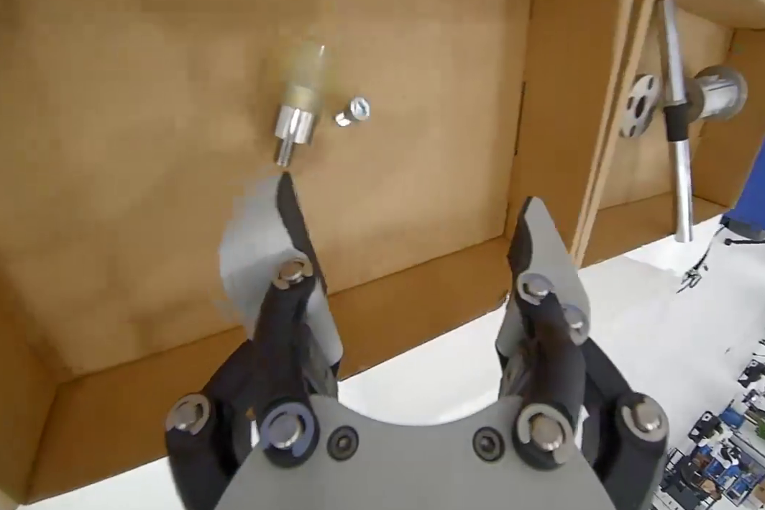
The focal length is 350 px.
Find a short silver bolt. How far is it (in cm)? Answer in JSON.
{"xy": [354, 109], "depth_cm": 18.0}
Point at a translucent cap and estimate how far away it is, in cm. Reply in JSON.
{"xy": [298, 103], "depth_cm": 15.9}
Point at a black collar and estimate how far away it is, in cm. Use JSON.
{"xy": [677, 126], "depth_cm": 30.2}
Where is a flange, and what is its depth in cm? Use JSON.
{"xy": [719, 94], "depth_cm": 31.5}
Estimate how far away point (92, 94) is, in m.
0.131
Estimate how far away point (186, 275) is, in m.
0.174
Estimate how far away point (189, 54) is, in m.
0.143
